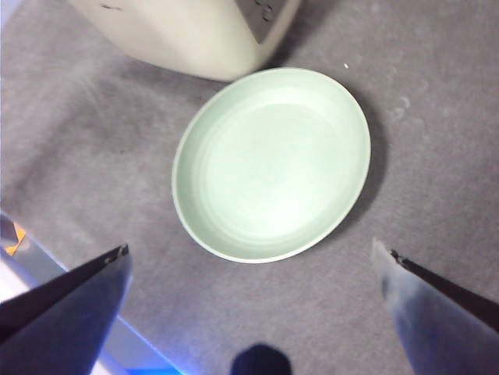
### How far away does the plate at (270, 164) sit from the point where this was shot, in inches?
13.9 inches.

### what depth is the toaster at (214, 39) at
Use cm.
33.1 centimetres.

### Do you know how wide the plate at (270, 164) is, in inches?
7.7 inches.

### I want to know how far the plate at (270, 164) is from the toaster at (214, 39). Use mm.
130 millimetres.

